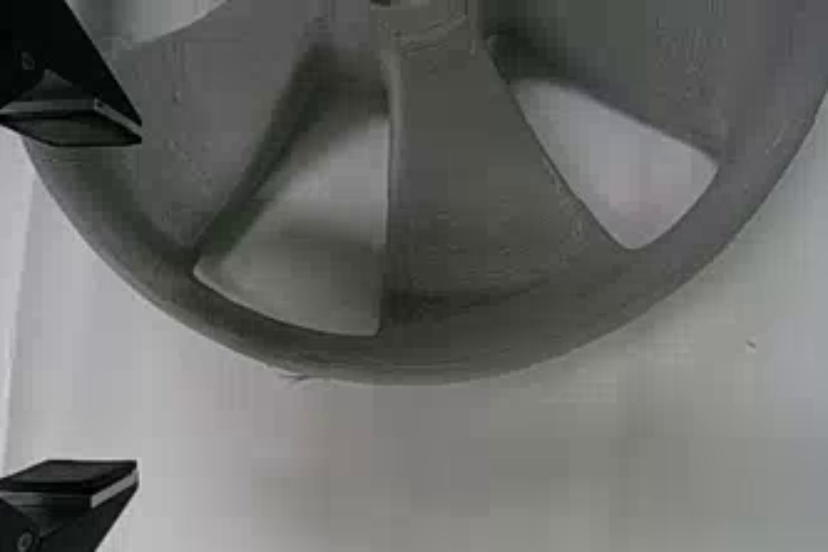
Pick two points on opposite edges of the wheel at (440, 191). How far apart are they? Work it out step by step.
Actual size: about 23.5 cm
Edge pixels: (50, 191), (769, 191)
Apparent size = 769 - 50 = 719 px
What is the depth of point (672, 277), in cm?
17.3
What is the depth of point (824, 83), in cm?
16.8
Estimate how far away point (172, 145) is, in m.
0.20
